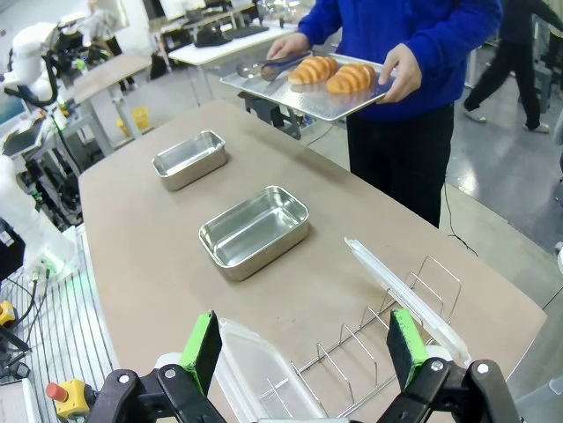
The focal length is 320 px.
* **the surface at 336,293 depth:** 0.492 meters
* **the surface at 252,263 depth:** 0.528 meters
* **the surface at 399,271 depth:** 0.494 meters
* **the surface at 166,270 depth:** 0.591 meters
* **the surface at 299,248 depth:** 0.571 meters
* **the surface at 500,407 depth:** 0.061 meters
